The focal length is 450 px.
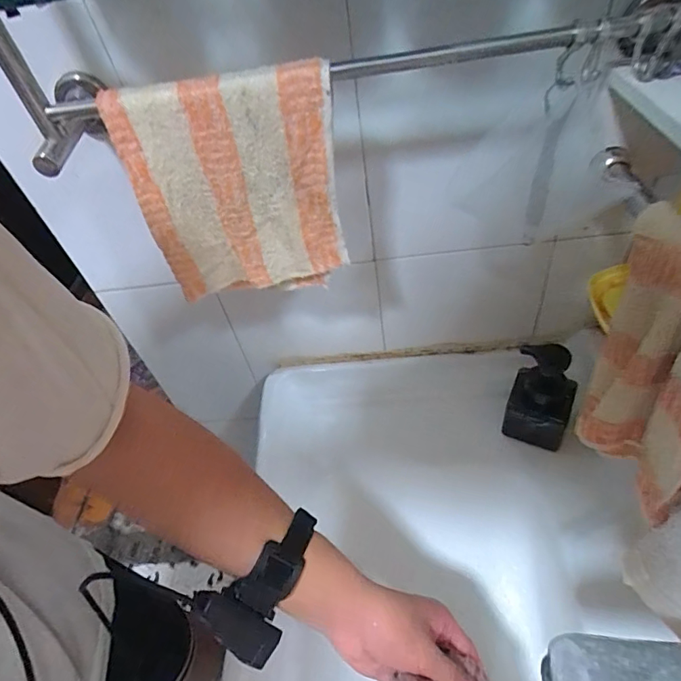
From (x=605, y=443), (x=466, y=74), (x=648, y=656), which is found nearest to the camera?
(x=648, y=656)

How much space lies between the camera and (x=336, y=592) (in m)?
0.365

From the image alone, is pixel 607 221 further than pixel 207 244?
Yes

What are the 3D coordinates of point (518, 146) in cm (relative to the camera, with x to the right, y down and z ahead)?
(15.3, -16.6, 38.7)

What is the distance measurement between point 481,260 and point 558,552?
328 millimetres

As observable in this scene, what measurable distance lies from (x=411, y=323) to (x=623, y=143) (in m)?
0.306

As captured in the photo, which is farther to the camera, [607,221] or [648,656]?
[607,221]

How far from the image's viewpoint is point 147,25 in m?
0.370

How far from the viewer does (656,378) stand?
0.319 metres

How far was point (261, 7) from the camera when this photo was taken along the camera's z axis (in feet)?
1.184

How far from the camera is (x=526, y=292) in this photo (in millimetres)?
552

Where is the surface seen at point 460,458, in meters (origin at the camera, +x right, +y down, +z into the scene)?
(0.154, 0.152, 0.579)

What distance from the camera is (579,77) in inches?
12.51

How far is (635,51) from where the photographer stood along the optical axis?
12.30 inches

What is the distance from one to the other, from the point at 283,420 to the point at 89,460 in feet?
1.043

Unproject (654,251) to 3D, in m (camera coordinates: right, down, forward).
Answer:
(0.219, -0.062, 0.314)

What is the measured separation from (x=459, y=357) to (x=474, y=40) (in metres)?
0.396

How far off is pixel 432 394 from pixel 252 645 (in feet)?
1.204

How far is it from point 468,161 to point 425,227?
0.089m

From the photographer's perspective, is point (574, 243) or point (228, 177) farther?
point (574, 243)

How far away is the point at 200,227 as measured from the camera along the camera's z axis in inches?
16.06

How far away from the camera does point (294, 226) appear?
1.315ft

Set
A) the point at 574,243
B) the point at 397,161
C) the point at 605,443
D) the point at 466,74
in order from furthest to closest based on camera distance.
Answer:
the point at 574,243
the point at 397,161
the point at 605,443
the point at 466,74
